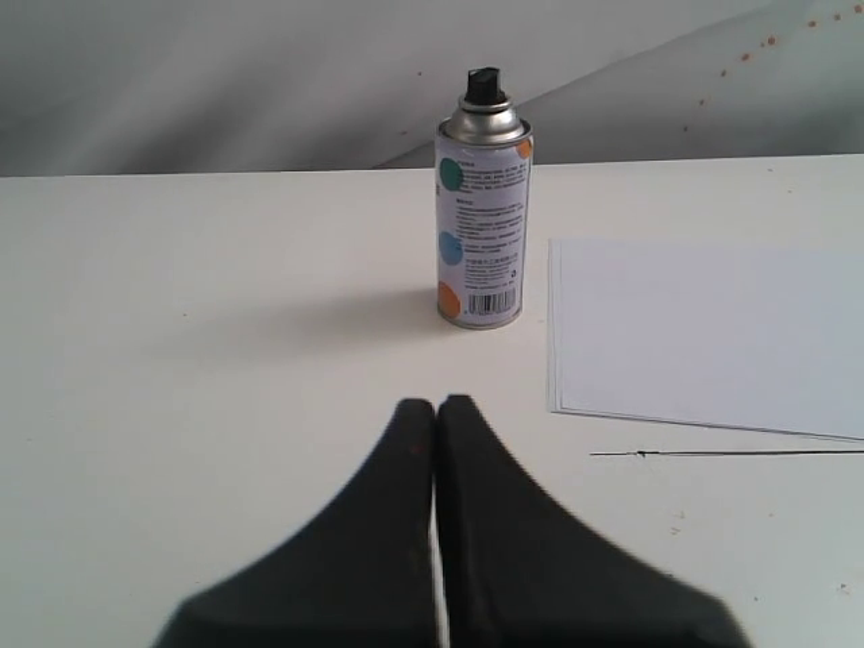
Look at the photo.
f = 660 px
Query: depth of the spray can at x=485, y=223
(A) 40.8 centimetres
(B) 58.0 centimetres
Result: (A)
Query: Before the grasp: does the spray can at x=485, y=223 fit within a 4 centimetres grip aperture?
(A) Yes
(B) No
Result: (B)
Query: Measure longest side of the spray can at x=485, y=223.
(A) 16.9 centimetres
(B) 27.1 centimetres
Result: (A)
